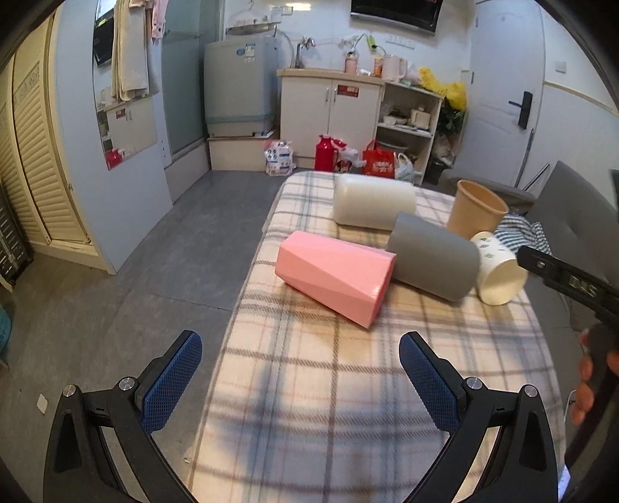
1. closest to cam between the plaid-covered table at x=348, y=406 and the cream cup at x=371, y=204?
plaid-covered table
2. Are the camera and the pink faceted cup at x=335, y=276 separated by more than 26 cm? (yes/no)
no
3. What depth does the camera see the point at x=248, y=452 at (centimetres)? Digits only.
12.5
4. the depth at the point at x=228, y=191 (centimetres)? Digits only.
148.4
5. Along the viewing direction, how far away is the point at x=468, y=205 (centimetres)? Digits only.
25.7
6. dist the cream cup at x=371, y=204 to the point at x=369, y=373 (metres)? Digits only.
0.194
